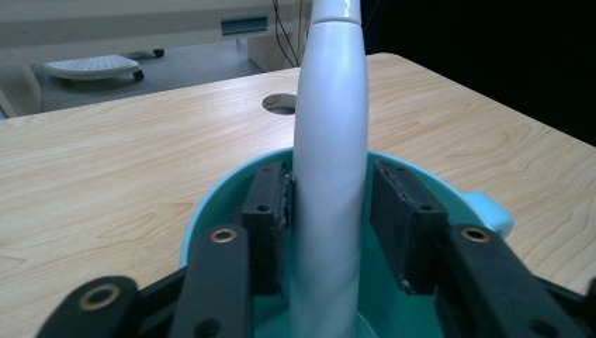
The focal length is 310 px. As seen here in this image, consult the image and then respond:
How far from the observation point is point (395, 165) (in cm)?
9.7

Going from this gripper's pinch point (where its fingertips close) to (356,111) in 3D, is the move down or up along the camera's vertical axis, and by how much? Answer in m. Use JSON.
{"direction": "up", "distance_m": 0.025}

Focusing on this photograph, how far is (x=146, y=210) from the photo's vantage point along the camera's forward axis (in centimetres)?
21.6

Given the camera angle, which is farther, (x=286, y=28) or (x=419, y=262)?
(x=286, y=28)

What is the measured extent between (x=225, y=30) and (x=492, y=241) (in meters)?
1.411

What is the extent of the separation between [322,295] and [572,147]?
0.359 metres

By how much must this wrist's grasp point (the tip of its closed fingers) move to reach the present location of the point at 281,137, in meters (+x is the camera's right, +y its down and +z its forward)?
(-0.025, -0.038, 0.181)

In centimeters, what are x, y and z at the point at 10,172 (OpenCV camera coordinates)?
(-22.4, 0.2, 23.6)

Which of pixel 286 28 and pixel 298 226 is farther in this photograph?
pixel 286 28

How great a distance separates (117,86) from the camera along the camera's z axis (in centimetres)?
160.7

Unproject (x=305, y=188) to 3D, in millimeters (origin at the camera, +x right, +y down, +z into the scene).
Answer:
(2, 6, 94)

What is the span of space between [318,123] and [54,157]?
265 millimetres

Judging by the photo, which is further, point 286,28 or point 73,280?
point 286,28

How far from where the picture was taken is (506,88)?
0.892 metres

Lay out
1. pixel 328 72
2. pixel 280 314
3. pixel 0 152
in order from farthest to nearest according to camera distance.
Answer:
pixel 0 152
pixel 280 314
pixel 328 72

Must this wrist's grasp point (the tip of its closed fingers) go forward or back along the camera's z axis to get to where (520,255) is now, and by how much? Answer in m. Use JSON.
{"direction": "forward", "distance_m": 0.091}

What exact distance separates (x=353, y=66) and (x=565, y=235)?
23.4 cm

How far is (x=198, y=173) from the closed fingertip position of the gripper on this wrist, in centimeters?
16.2

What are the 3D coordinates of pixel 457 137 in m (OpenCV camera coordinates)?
(0.165, -0.033, 0.315)

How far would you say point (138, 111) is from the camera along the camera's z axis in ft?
1.032

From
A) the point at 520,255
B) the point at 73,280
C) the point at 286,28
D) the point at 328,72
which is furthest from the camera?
the point at 286,28

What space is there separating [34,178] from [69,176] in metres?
0.025

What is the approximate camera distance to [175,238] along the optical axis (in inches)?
7.82

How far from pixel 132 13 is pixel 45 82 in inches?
34.90

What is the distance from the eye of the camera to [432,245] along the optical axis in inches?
2.87

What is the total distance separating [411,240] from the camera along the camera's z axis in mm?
73

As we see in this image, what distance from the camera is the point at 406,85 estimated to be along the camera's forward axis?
40.5cm
